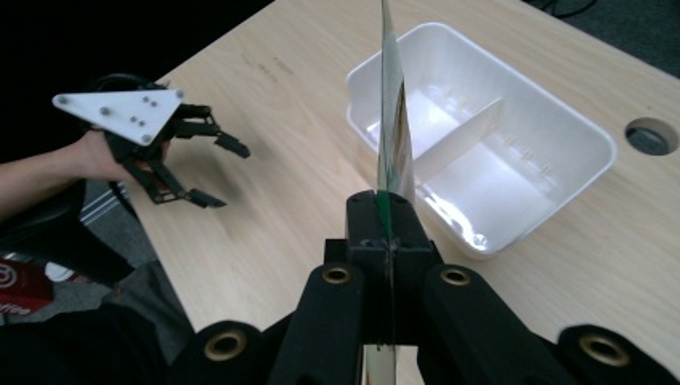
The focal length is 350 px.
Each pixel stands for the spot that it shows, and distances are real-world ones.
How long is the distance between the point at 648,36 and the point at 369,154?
4.614 feet

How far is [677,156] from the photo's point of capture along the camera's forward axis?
36.2 centimetres

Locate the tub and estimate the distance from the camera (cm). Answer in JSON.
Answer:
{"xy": [554, 188], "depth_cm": 36.2}

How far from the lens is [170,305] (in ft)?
1.59

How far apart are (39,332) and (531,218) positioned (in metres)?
0.59

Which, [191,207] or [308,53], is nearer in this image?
[191,207]

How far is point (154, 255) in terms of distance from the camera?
1179 millimetres

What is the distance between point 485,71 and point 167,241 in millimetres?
420

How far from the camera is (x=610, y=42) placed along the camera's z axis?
123.8cm

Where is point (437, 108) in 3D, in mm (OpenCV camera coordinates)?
(123, -106, 440)

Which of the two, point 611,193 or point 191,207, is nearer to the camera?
point 611,193

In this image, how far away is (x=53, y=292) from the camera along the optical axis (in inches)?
46.46

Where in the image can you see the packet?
(393, 127)

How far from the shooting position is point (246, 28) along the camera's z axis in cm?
58.1

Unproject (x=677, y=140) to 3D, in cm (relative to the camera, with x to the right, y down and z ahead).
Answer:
(36.4, -5.6, 37.3)

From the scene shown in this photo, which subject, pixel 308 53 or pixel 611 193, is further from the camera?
pixel 308 53

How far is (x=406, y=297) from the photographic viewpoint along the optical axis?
78 mm

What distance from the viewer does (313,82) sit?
50.1 cm

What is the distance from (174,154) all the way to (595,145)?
0.50 m
